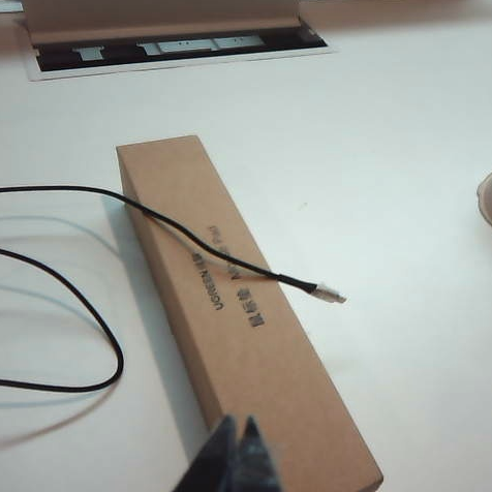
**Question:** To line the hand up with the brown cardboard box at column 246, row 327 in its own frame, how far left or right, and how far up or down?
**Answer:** Left by 1.5 cm / down by 10.1 cm

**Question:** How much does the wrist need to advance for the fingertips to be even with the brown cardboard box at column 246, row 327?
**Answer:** 15.9 cm

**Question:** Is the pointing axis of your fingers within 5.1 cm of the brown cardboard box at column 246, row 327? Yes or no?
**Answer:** No

